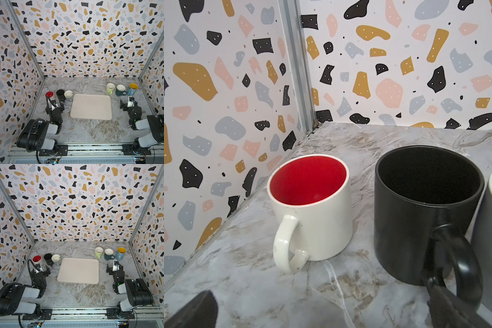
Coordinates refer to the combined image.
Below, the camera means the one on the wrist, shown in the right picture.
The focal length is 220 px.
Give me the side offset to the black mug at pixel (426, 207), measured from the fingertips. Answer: 69 mm right.
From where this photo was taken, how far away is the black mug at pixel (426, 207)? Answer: 146 mm.
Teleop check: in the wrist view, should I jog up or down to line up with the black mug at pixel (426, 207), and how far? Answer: 6 mm up.
